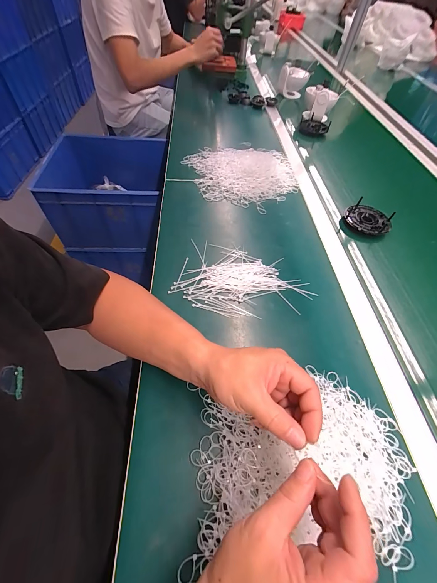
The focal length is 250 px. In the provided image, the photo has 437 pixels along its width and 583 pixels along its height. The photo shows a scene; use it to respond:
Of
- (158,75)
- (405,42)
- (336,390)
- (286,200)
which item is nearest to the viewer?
(336,390)

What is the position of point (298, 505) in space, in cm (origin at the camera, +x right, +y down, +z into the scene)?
(6.1, 16.3, 19.0)

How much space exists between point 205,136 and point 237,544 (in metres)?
0.990

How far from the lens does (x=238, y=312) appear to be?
0.418 m

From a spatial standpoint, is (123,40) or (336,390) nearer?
(336,390)

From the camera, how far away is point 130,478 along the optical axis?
0.288m

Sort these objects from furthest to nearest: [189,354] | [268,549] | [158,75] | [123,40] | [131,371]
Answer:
[158,75] → [123,40] → [131,371] → [189,354] → [268,549]

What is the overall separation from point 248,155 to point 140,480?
0.741 meters

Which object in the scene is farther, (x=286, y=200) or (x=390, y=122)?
(x=390, y=122)

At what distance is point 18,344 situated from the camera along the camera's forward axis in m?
0.228

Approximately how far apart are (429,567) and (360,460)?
4.25 inches

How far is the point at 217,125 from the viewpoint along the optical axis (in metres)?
1.042

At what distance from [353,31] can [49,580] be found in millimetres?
2263

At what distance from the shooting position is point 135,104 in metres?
1.153

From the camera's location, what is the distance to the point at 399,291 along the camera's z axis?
0.472 meters

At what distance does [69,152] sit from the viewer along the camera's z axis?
3.636ft

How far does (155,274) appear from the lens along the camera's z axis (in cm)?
44.8

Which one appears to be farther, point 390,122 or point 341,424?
point 390,122

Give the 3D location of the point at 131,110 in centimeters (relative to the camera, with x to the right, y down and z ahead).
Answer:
(-39.8, -82.6, 114.1)

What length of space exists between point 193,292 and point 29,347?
24.5 centimetres

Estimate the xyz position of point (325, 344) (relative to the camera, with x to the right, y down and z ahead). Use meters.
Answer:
(0.171, 0.085, 0.398)

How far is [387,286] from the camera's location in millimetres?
480

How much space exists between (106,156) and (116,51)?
367 millimetres
